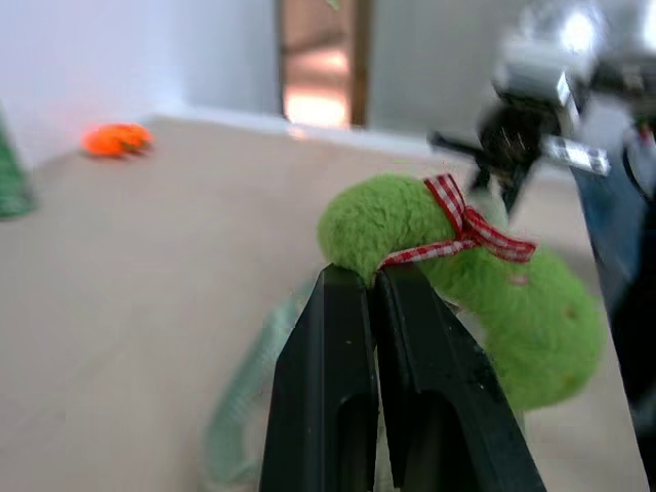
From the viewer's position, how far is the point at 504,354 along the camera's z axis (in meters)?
0.110

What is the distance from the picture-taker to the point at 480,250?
0.111 metres

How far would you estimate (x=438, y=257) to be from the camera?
0.107 meters

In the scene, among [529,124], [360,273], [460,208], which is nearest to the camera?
[360,273]

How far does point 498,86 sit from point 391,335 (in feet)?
0.737

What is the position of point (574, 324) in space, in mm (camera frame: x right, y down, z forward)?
(67, 22, 111)

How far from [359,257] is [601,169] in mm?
247

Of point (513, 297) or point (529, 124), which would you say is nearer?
point (513, 297)

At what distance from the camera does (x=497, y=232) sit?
0.348 ft

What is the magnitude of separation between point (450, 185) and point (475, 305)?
0.112 ft

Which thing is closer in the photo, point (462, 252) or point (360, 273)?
point (360, 273)

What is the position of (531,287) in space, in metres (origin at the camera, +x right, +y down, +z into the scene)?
(0.054, 0.011, 0.108)

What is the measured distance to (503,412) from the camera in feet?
0.192

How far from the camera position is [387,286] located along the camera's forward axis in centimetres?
7.9

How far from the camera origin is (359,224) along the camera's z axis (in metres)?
0.089

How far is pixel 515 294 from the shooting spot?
108 millimetres

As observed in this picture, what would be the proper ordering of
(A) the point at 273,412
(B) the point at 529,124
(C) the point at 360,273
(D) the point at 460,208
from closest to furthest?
(A) the point at 273,412 → (C) the point at 360,273 → (D) the point at 460,208 → (B) the point at 529,124

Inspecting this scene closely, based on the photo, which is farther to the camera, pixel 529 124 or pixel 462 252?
pixel 529 124

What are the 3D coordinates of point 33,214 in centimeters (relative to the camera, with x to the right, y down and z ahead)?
(-37.3, -3.8, 49.3)

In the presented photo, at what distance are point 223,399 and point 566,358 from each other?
232 millimetres

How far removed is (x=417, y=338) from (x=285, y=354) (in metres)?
0.022

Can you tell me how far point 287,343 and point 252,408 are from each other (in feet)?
0.744

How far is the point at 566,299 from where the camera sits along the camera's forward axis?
11.3 cm
